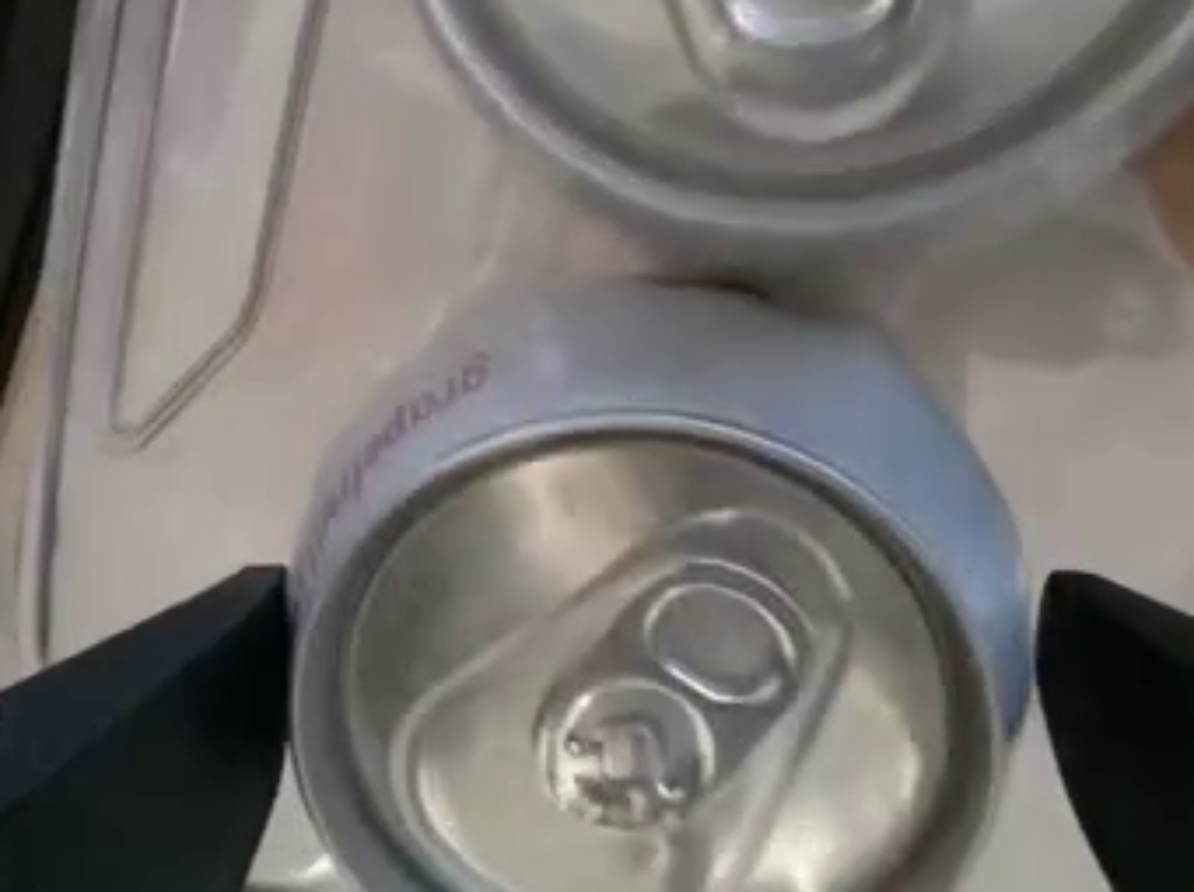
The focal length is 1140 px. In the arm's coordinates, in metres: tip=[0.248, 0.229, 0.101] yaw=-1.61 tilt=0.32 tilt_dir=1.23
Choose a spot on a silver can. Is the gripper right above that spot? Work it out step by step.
Silver can: at (667, 690)
Going straight down, the gripper lands at: (633, 628)
Offset right in the picture ~ 0.006 m
Offset up in the picture ~ 0.002 m
Picture right, in the arm's axes = (cos(yaw), sin(yaw)) = (cos(-1.61), sin(-1.61)) = (-0.039, -0.999)
Picture up, in the arm's axes = (-sin(yaw), cos(yaw)) = (0.999, -0.039)
Move = offset right * picture right + offset up * picture up = 0.006 * (-0.039, -0.999) + 0.002 * (0.999, -0.039) = (0.002, -0.006) m
Target = tip + move = (0.248, 0.229) + (0.002, -0.006) = (0.250, 0.223) m
Distance to move = sqrt(0.002**2 + (-0.006)**2) = 0.006 m
Lined up (within 0.02 m)? 0.006 < 0.02, so yes
